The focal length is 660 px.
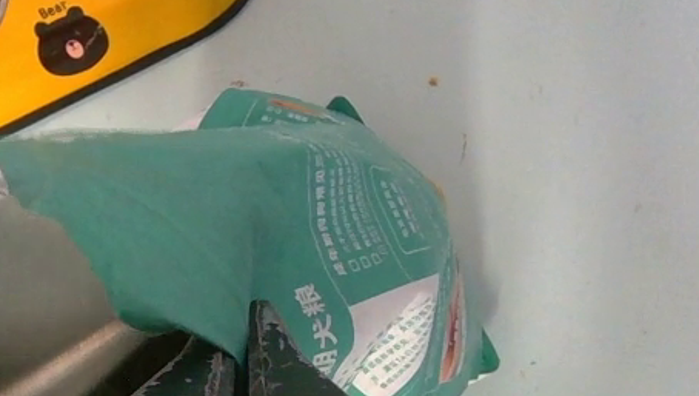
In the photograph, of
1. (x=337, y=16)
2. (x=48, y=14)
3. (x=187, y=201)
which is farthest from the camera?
(x=337, y=16)

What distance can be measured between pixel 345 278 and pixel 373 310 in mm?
15

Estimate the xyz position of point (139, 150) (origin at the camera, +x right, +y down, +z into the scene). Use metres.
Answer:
(-0.047, -0.011, 0.143)

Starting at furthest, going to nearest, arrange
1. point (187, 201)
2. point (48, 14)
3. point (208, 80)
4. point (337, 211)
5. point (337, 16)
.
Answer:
point (337, 16), point (208, 80), point (48, 14), point (337, 211), point (187, 201)

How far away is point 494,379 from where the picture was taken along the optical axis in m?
0.49

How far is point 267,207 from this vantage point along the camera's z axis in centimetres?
15.5

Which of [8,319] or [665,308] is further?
[665,308]

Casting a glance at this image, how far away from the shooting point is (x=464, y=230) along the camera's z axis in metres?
0.51

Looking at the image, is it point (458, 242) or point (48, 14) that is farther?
point (458, 242)

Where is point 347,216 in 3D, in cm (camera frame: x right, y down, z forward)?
(-0.1, 0.5, 17.5)

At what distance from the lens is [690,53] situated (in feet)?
1.93

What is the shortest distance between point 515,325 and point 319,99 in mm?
222

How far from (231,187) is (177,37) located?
15.12 inches

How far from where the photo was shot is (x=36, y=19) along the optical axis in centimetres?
44.3

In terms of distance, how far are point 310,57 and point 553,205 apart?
21.7 centimetres

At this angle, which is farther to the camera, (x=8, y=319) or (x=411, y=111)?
(x=411, y=111)

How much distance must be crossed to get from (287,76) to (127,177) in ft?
1.29

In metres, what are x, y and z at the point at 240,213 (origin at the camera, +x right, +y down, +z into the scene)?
(-0.024, 0.003, 0.146)

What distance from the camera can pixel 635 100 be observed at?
22.36 inches

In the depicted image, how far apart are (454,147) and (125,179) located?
416 mm

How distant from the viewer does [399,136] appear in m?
0.52

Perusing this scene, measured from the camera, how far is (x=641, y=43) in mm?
582

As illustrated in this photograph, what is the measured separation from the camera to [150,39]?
0.49 m
